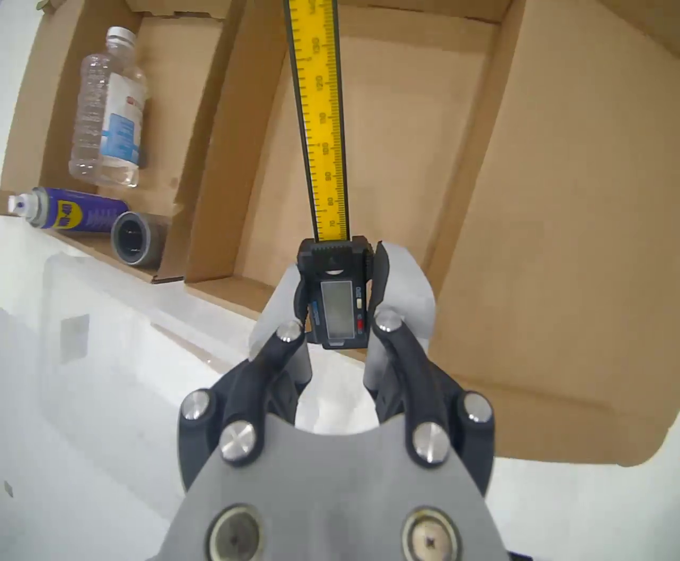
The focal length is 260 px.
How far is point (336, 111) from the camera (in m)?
0.093
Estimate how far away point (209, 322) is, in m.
0.302
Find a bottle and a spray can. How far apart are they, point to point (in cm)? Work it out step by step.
Bottle: pixel (104, 154), depth ≈ 25.7 cm
Spray can: pixel (65, 207), depth ≈ 24.2 cm
Offset in the image plane ≈ 6.7 cm
Depth offset = 25.7 - 24.2 = 1.5 cm
Total distance = sqrt(offset in the image plane^2 + depth offset^2) = sqrt(6.7^2 + 1.5^2) = 6.9 cm
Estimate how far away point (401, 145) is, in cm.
23.9
